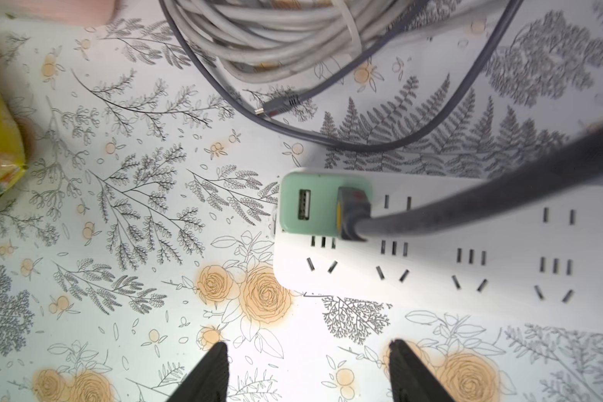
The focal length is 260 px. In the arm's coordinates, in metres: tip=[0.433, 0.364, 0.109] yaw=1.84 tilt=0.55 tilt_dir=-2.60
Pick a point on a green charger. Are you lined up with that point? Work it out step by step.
Green charger: pixel (316, 207)
Spot straight below the gripper: (328, 292)
Offset right in the picture ≈ -0.004 m
Offset up in the picture ≈ 0.055 m
Picture right, in the arm's axes = (cos(yaw), sin(yaw)) = (cos(1.84), sin(1.84)) = (-0.266, 0.964)
Picture up, in the arm's axes = (-sin(yaw), cos(yaw)) = (-0.964, -0.266)
Move = offset right × picture right + offset up × picture up = -0.004 × (-0.266, 0.964) + 0.055 × (-0.964, -0.266) = (-0.052, -0.018) m
New position = tip + move = (0.433, 0.364) + (-0.052, -0.018) = (0.381, 0.346) m
Distance to move = √((-0.052)² + (-0.018)²) = 0.055 m
Lined up (within 0.02 m)? 0.055 ≥ 0.02, so no
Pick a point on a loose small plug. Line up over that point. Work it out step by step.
Loose small plug: pixel (276, 106)
Spot straight below the gripper: (328, 292)
Offset right in the picture ≈ -0.036 m
Offset up in the picture ≈ 0.124 m
Picture right, in the arm's axes = (cos(yaw), sin(yaw)) = (cos(1.84), sin(1.84)) = (-0.266, 0.964)
Picture up, in the arm's axes = (-sin(yaw), cos(yaw)) = (-0.964, -0.266)
Move = offset right × picture right + offset up × picture up = -0.036 × (-0.266, 0.964) + 0.124 × (-0.964, -0.266) = (-0.110, -0.068) m
New position = tip + move = (0.433, 0.364) + (-0.110, -0.068) = (0.323, 0.296) m
Distance to move = √((-0.110)² + (-0.068)²) = 0.129 m
Lined up to begin with (within 0.02 m)? 0.129 ≥ 0.02, so no
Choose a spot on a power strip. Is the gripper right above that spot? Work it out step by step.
Power strip: pixel (494, 263)
Spot straight below the gripper: (328, 292)
Offset right in the picture ≈ 0.096 m
Offset up in the picture ≈ 0.027 m
Picture right, in the arm's axes = (cos(yaw), sin(yaw)) = (cos(1.84), sin(1.84)) = (-0.266, 0.964)
Picture up, in the arm's axes = (-sin(yaw), cos(yaw)) = (-0.964, -0.266)
Move = offset right × picture right + offset up × picture up = 0.096 × (-0.266, 0.964) + 0.027 × (-0.964, -0.266) = (-0.052, 0.085) m
New position = tip + move = (0.433, 0.364) + (-0.052, 0.085) = (0.381, 0.449) m
Distance to move = √((-0.052)² + 0.085²) = 0.100 m
Lined up (within 0.02 m)? 0.100 ≥ 0.02, so no
